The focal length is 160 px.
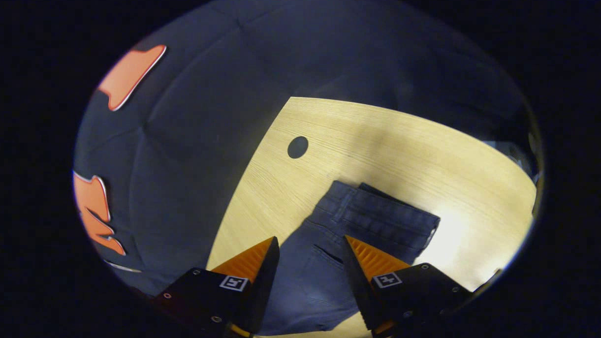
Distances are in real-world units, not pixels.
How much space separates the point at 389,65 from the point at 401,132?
38.0 cm

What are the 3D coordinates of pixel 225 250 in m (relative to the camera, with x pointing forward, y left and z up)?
(0.388, 0.235, -0.284)

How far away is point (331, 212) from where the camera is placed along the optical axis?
8.86 inches

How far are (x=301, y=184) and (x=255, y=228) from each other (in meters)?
0.17

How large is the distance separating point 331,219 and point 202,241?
465 millimetres

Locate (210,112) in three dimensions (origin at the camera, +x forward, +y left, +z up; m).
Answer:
(0.273, 0.188, 0.134)

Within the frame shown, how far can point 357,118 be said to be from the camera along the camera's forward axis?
0.28 meters

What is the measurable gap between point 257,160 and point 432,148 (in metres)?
0.39

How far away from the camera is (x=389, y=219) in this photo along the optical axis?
0.583ft

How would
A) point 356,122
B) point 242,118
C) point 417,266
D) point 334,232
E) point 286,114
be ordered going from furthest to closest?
point 286,114 → point 242,118 → point 356,122 → point 334,232 → point 417,266

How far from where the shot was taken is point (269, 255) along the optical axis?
0.11 m

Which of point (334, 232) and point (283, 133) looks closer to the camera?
point (334, 232)

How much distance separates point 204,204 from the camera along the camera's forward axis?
1.204 feet

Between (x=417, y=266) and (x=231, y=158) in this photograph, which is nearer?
(x=417, y=266)

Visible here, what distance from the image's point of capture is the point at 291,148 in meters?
0.35

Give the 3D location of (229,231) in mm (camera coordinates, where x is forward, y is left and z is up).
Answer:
(399, 213, -209)

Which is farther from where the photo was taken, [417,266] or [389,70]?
[389,70]

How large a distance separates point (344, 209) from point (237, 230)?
0.31 m

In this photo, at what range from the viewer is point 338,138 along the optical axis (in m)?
0.29

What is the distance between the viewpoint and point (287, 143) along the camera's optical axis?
364 mm

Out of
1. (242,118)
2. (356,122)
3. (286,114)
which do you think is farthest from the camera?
(286,114)

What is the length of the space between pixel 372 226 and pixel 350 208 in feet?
0.14

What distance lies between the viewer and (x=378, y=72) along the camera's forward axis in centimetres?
38.2
